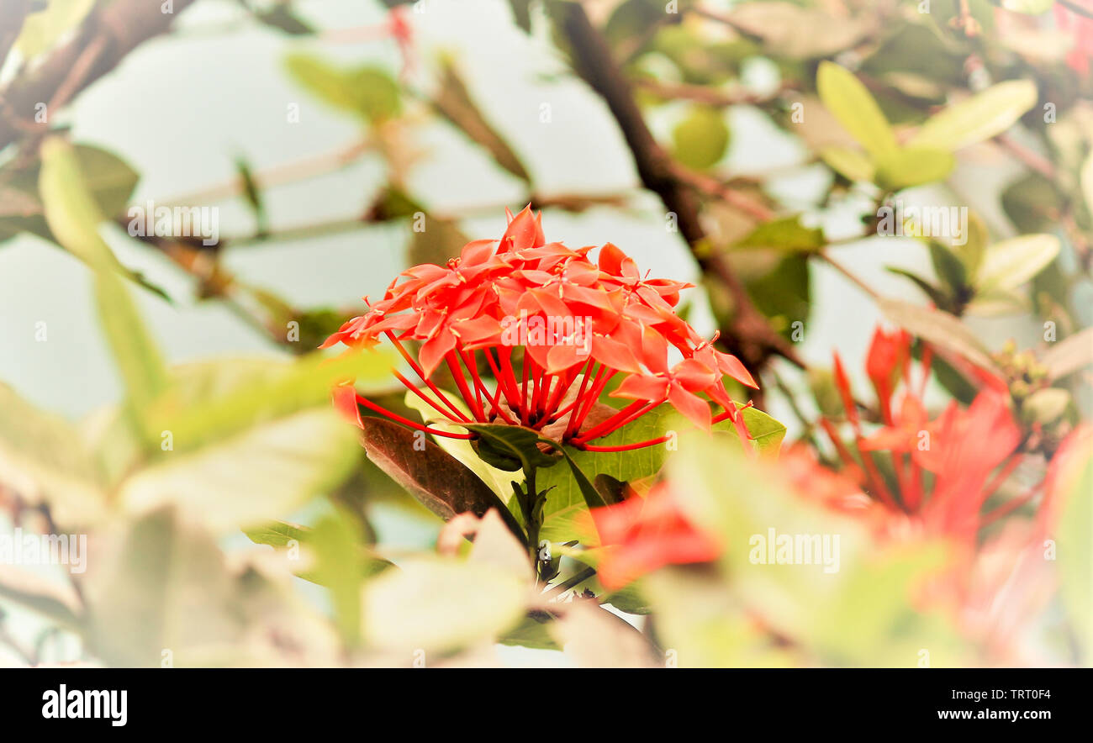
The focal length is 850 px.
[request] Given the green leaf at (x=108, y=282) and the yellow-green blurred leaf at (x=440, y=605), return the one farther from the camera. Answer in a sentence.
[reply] In this photo, of the green leaf at (x=108, y=282) and the yellow-green blurred leaf at (x=440, y=605), the more distant one is the yellow-green blurred leaf.
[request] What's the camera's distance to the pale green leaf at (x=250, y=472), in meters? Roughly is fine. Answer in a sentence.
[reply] Seen from the camera, the pale green leaf at (x=250, y=472) lies at a depth of 0.17m.
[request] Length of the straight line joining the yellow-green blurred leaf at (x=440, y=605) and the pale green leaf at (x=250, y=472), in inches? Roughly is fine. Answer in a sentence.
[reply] Taking depth into account, the yellow-green blurred leaf at (x=440, y=605) and the pale green leaf at (x=250, y=472) are 2in apart.
